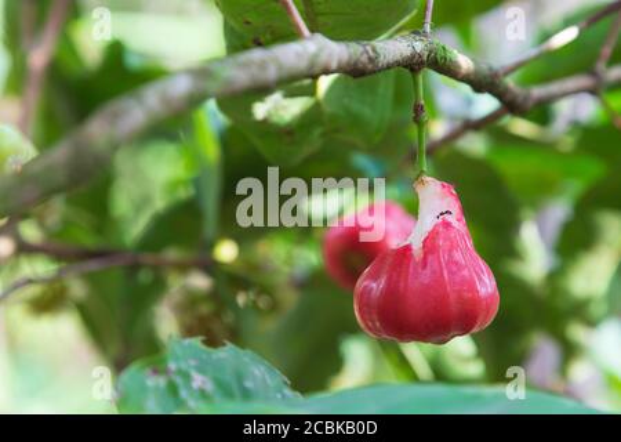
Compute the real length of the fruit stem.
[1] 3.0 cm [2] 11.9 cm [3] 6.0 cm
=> [1]
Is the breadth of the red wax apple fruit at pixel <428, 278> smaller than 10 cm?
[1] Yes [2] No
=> [1]
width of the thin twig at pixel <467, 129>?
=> 0.4 cm
